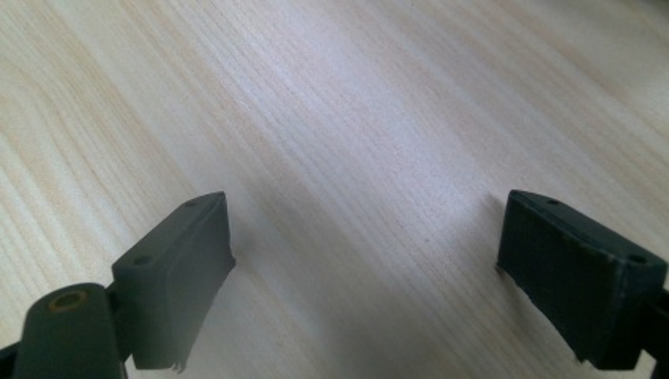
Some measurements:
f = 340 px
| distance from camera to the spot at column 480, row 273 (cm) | 10.2 |
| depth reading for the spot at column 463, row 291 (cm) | 10.2 |
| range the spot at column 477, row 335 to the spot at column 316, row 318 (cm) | 4.8 |
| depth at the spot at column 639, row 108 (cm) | 10.5 |
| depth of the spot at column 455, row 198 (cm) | 10.5 |
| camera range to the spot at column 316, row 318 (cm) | 10.4 |
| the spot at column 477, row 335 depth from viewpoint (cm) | 10.0 |
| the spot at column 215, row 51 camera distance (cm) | 11.6 |
